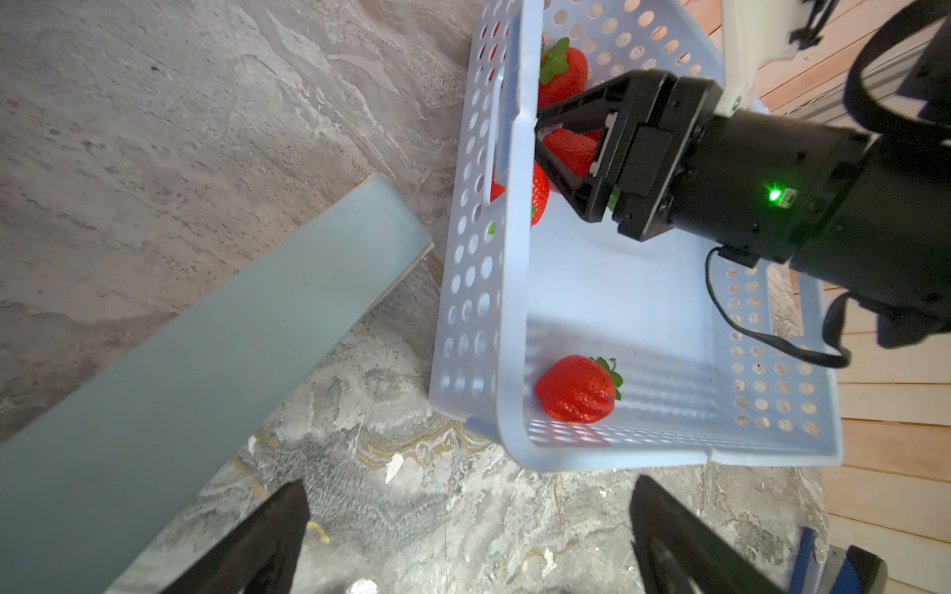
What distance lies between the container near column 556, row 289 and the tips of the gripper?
16.0 cm

